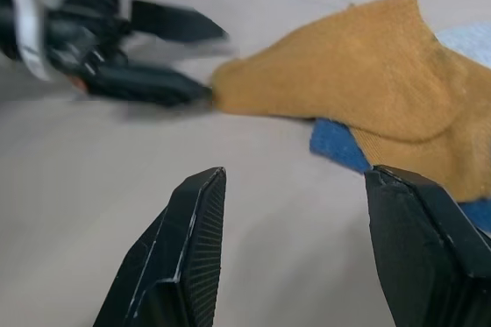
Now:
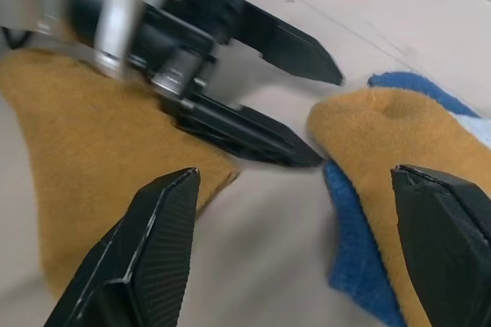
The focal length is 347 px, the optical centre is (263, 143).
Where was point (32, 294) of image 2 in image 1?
[93, 184]
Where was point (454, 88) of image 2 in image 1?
hidden
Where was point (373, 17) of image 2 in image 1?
out of view
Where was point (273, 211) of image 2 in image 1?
[260, 119]
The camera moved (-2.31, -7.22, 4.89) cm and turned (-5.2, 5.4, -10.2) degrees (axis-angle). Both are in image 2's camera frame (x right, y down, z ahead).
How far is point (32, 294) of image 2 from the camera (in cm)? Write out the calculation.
In image 1: (93, 184)
Lens distortion: too large to triangulate
Depth: about 13.4 cm
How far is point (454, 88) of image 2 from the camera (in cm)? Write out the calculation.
In image 1: hidden, so can't triangulate
Depth: about 26.1 cm
